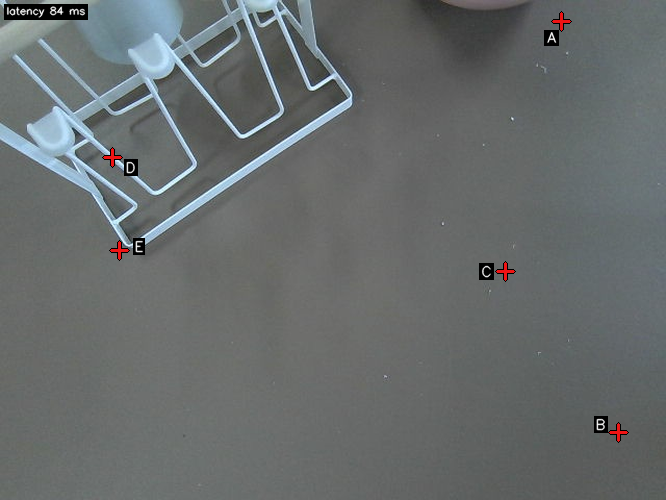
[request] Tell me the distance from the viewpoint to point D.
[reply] 33.4 centimetres.
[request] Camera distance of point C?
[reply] 39.1 centimetres.
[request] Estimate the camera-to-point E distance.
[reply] 40.6 centimetres.
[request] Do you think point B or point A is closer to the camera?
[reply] Point B.
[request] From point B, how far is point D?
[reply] 42.2 centimetres.
